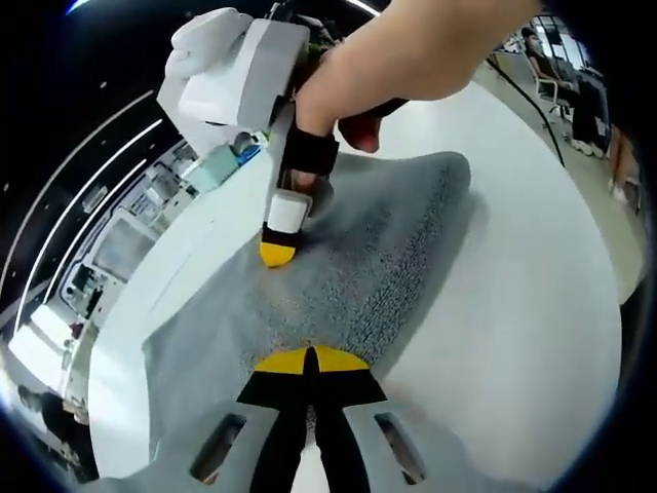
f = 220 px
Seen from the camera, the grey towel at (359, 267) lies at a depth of 14.2 centimetres.
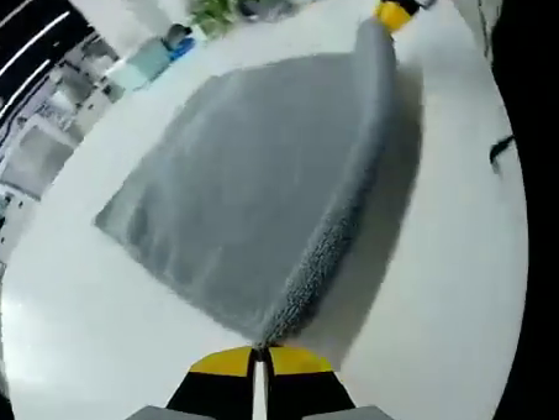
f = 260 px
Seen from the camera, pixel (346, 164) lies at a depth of 19.3 centimetres.
